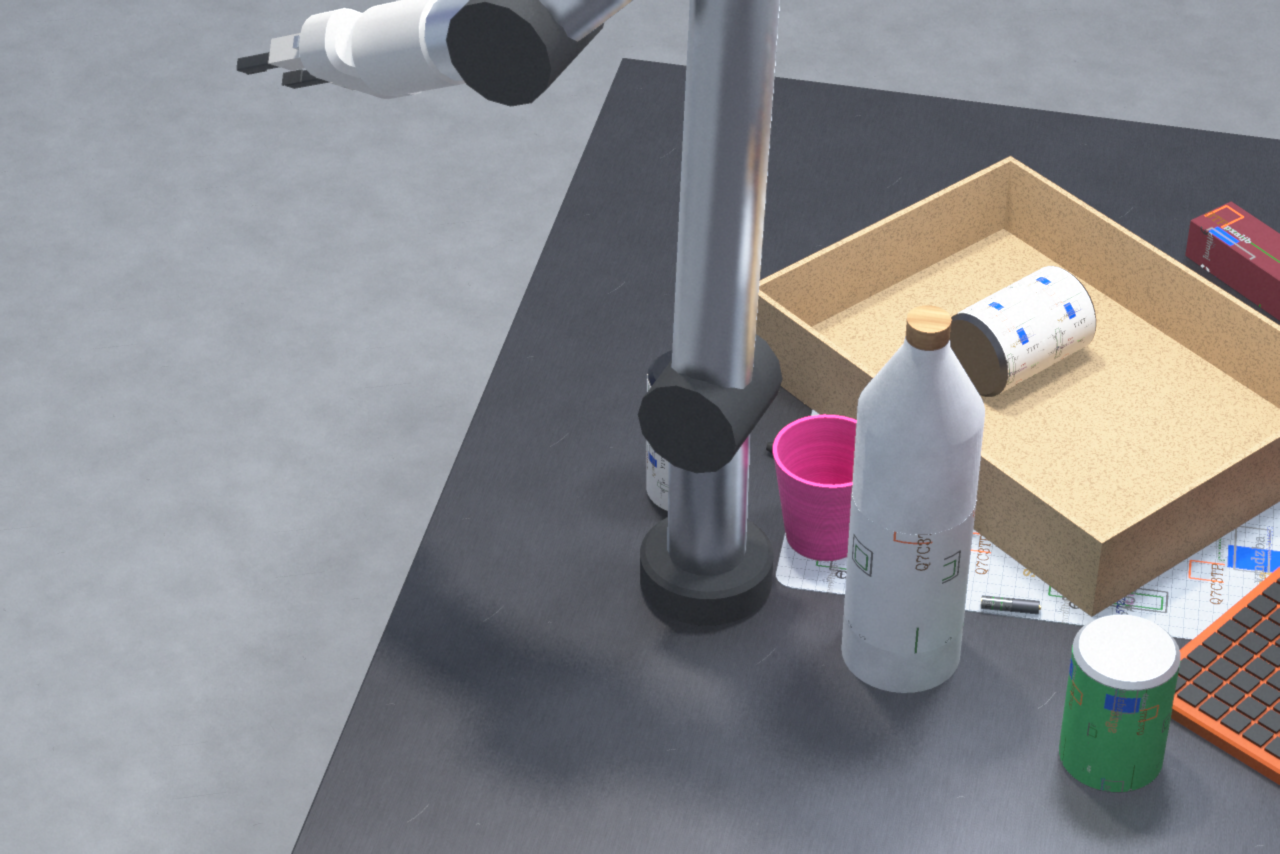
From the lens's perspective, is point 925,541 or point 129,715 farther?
point 129,715

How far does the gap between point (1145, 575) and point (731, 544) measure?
0.321 m

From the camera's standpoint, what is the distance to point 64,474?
3585mm

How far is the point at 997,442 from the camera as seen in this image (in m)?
2.369

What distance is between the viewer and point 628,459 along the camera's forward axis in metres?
2.358

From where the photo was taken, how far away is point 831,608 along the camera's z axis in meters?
2.225

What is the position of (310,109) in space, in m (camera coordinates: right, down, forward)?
(-0.469, -0.452, 4.199)

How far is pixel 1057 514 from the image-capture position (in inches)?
86.56

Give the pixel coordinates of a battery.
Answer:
(1010, 604)

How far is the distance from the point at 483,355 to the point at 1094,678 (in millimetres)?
1841

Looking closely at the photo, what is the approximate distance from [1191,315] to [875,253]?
26.7 centimetres

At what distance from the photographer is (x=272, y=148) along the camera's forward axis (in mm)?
4123

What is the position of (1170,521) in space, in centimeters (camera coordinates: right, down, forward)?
(39.9, 7.1, 222.1)

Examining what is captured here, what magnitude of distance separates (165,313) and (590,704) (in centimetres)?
181.7

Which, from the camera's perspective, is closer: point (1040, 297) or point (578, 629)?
point (578, 629)

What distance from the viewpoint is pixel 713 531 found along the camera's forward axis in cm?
217.3

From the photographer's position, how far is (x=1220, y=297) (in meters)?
2.406

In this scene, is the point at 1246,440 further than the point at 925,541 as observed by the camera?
Yes
